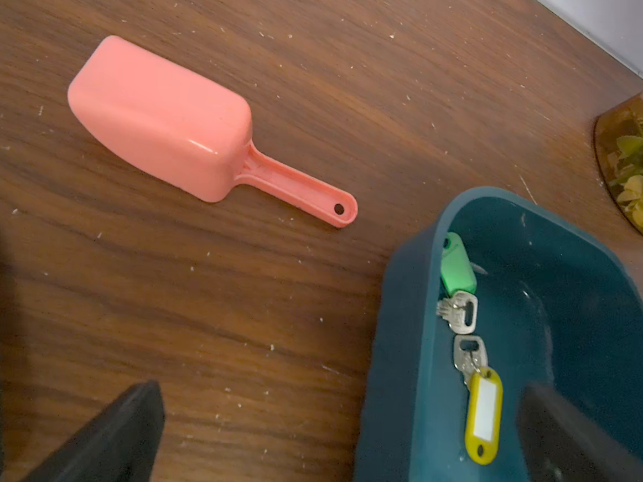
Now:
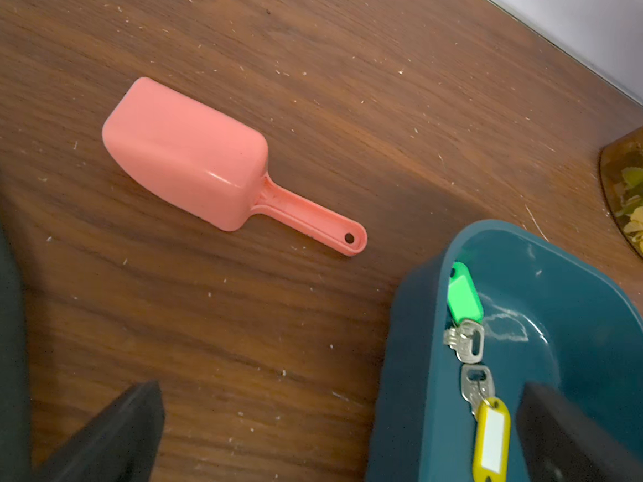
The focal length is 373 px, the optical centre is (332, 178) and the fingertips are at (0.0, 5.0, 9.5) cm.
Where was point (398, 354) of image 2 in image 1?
[390, 328]
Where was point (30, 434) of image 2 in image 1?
out of view
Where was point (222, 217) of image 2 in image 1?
[203, 188]
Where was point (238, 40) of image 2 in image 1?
out of view
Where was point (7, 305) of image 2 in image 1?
out of view
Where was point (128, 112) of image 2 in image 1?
[96, 74]
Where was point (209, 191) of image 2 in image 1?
[189, 160]
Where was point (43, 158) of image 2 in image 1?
[4, 125]
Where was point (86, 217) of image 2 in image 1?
[55, 188]
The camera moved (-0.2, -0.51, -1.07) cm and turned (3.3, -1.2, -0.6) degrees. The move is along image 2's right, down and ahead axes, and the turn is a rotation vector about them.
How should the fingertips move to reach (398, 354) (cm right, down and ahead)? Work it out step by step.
Match in image 1: (390, 328)
Lens distortion: small
With the camera's turn undone = (390, 328) rotated by (-3.3, 1.2, 0.6) degrees = (398, 355)
Shift in y = 355 − 354 = 1 px, too small to triangulate
Depth ≈ 18.6 cm
Right of the camera ≈ 3.3 cm
Down from the camera ≈ 8.2 cm
Offset = (right, down, depth) − fingertips = (3.3, 8.2, 18.6) − (0.0, 5.0, 9.5) = (3.3, 3.2, 9.1) cm
Is that point where the fingertips would close? no
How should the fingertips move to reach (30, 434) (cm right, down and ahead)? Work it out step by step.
Match in image 1: out of view, so can't triangulate
Depth ≈ 13.7 cm
Right of the camera ≈ -11.2 cm
Down from the camera ≈ 8.8 cm
Offset = (right, down, depth) − fingertips = (-11.2, 8.8, 13.7) − (0.0, 5.0, 9.5) = (-11.2, 3.8, 4.2) cm
Is that point where the fingertips would close? no
